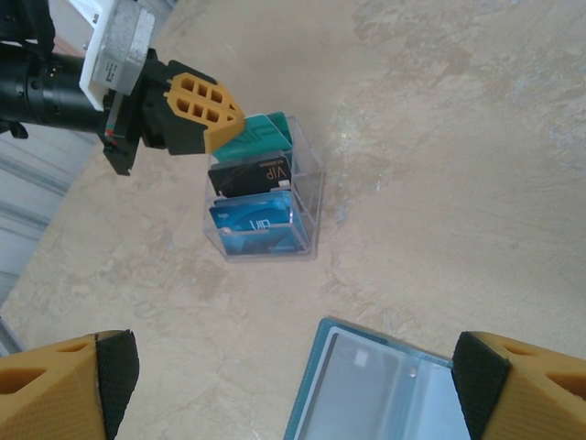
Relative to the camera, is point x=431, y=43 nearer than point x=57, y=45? yes
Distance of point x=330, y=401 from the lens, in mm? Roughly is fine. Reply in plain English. 268 mm.
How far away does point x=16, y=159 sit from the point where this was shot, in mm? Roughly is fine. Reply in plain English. The depth is 629 mm.
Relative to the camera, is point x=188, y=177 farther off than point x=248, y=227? yes
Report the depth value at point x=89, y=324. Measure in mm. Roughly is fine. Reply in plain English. Close to 465 mm.
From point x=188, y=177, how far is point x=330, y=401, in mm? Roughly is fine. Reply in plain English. Close to 329 mm.
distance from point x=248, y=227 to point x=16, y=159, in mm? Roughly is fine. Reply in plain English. About 537 mm, straight-line.
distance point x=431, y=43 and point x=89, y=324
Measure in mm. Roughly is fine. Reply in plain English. I get 522 mm.
